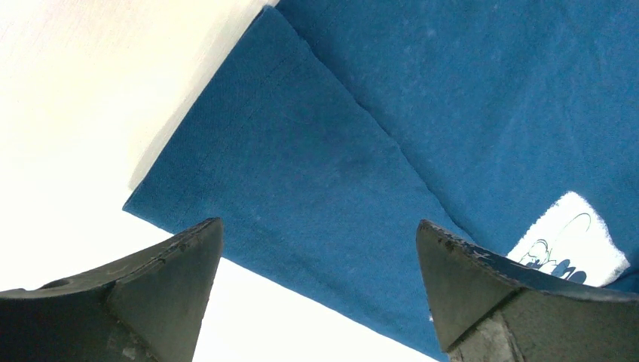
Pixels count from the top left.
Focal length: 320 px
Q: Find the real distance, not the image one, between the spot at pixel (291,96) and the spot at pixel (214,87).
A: 4.1 cm
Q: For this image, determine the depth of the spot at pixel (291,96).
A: 17.7 cm
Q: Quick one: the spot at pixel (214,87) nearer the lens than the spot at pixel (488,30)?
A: Yes
